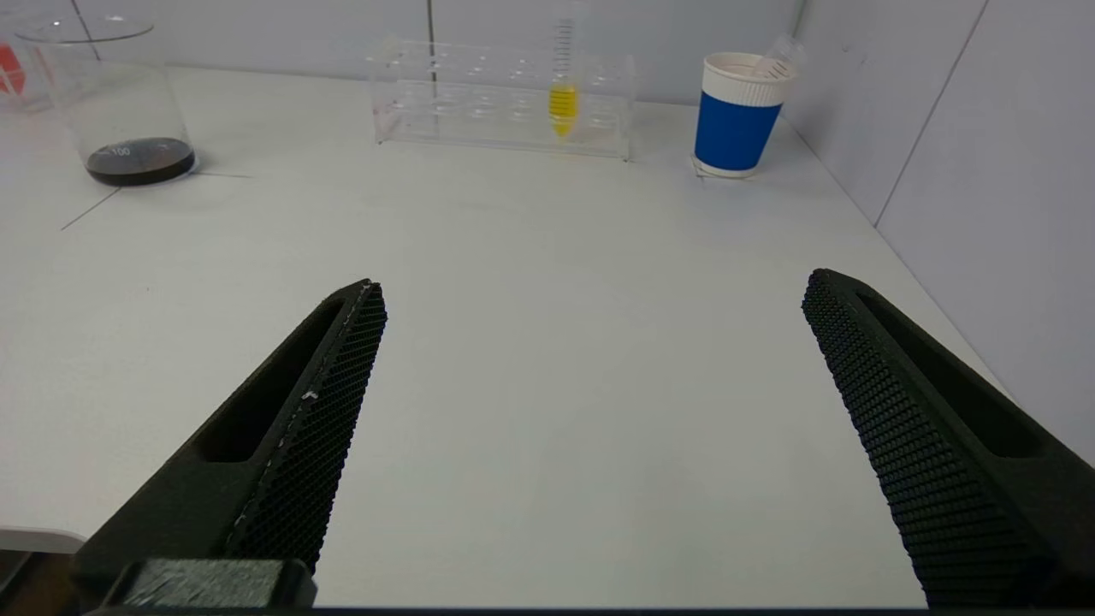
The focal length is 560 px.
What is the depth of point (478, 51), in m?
0.629
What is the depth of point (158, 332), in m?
0.302
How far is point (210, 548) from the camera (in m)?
0.064
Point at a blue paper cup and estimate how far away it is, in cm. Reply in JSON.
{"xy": [742, 97], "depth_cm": 45.2}
